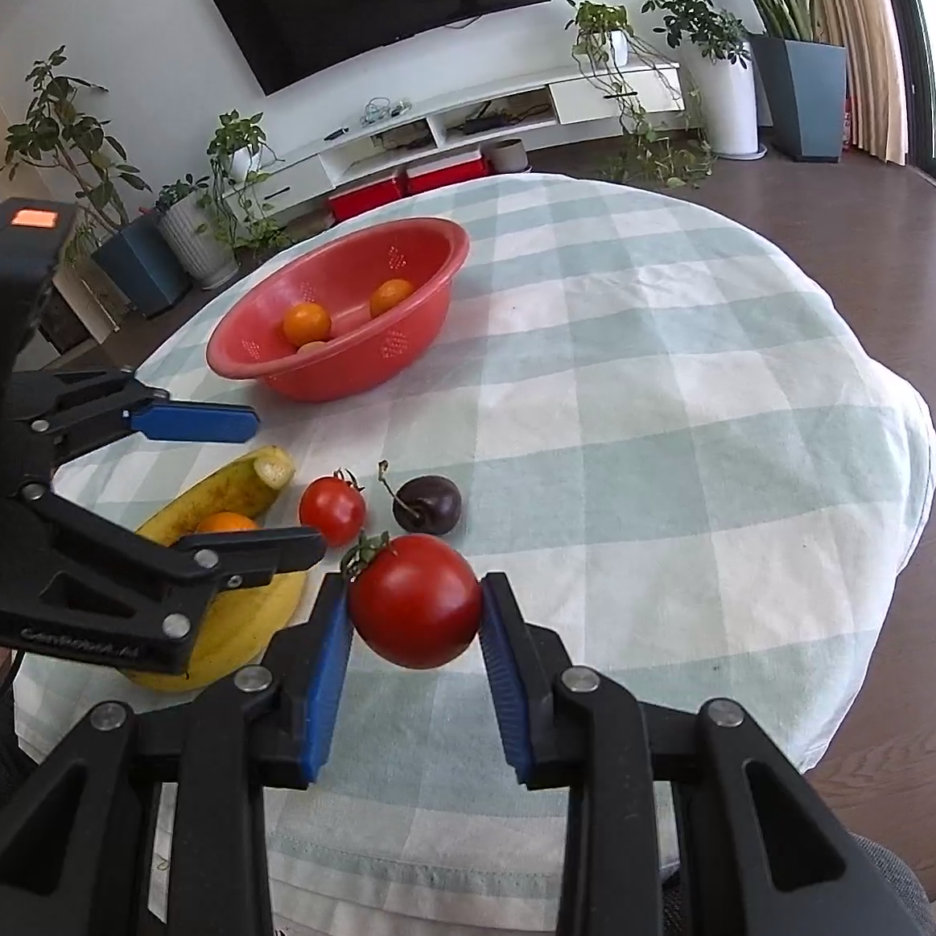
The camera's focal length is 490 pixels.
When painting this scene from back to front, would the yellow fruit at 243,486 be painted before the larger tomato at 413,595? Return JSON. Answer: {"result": "yes"}
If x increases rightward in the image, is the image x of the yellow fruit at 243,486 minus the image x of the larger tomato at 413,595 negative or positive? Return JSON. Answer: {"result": "negative"}
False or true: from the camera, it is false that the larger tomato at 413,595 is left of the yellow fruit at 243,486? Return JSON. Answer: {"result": "true"}
